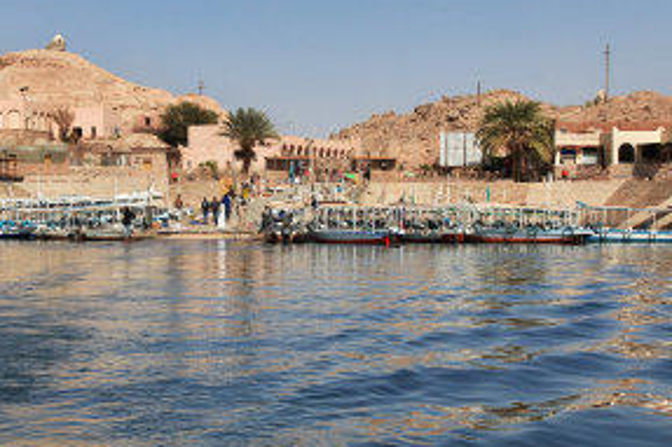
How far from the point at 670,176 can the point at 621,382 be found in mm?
68267

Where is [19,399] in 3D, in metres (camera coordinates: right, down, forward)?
(-4.00, 2.23, 11.95)

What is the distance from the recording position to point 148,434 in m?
10.1

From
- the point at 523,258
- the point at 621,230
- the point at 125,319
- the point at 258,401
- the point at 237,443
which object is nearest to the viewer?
the point at 237,443

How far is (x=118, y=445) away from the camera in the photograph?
9563 millimetres

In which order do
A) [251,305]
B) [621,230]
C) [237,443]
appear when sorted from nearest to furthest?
[237,443]
[251,305]
[621,230]

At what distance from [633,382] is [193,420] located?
6696mm

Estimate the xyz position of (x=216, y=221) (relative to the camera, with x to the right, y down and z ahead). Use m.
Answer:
(-8.19, -0.15, 65.71)

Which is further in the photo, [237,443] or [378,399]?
[378,399]

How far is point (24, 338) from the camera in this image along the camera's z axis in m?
17.3

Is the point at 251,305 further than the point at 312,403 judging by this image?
Yes

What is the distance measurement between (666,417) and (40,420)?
7.26m

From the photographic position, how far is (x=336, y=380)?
13.9m

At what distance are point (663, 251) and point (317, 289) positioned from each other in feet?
88.8

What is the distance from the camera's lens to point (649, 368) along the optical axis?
15.5 meters

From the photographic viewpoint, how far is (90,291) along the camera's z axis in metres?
26.8

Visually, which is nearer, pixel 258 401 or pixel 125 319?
pixel 258 401

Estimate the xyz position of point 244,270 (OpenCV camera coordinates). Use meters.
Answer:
(-3.49, 1.78, 36.61)

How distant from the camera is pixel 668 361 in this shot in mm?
16267

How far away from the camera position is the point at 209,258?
4386 centimetres

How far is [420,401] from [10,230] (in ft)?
162

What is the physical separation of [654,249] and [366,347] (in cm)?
3902

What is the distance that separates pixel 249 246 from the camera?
2144 inches
